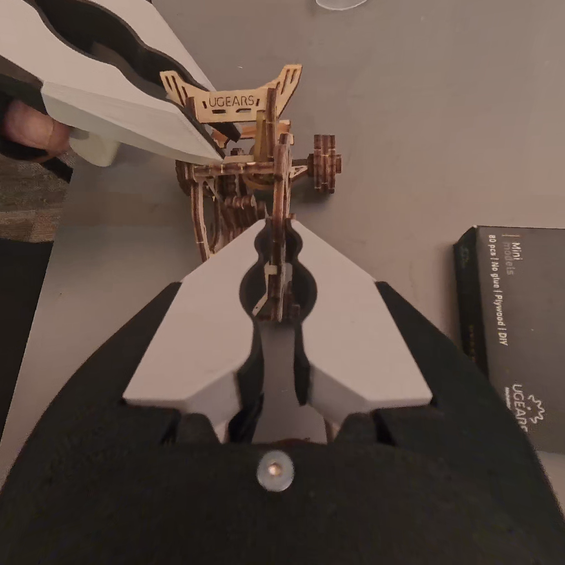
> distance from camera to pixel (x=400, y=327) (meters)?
about 0.08 m
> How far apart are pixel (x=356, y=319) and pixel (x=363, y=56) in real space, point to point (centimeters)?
about 21 cm
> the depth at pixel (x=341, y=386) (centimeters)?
about 7 cm
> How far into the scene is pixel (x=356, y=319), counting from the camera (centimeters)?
about 8 cm
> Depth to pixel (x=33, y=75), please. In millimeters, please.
about 97 mm
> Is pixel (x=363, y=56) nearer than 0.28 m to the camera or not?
yep
